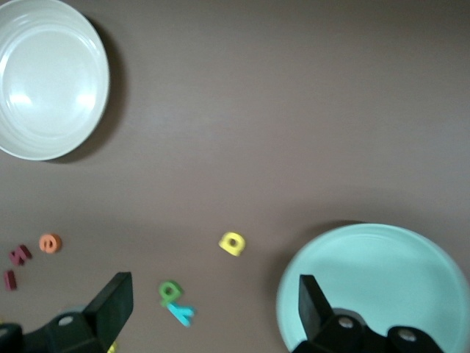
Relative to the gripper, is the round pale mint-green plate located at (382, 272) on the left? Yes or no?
No.
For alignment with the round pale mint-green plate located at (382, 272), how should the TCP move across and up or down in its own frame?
Right by 181 mm, down by 68 mm.
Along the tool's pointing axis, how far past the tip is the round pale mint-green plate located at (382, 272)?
154 mm.
